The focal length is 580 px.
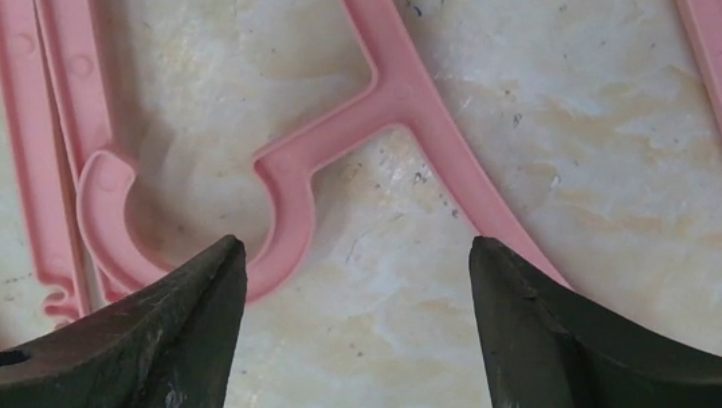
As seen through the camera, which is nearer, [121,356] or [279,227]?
[121,356]

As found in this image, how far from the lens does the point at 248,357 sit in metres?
0.252

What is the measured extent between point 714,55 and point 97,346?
0.692 ft

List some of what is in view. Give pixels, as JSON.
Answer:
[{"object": "thin pink hanger", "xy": [396, 97]}]

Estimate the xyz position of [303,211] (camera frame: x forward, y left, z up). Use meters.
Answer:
(0.213, 0.021, -0.002)

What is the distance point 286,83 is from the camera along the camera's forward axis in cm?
20.1

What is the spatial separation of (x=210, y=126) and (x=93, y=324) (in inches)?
4.93

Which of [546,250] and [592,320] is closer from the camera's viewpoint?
[592,320]

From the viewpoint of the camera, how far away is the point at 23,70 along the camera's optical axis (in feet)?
0.621

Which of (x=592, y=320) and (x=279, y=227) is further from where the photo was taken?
(x=279, y=227)

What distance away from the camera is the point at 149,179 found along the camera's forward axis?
0.705 ft

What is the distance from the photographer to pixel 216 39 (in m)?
0.194

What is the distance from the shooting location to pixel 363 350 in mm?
251

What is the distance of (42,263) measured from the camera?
0.223m

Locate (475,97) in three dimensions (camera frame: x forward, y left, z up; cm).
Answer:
(20.4, -4.1, 3.8)

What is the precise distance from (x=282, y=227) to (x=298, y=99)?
0.048 meters

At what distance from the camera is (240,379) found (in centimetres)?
25.7

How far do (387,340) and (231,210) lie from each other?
86 mm
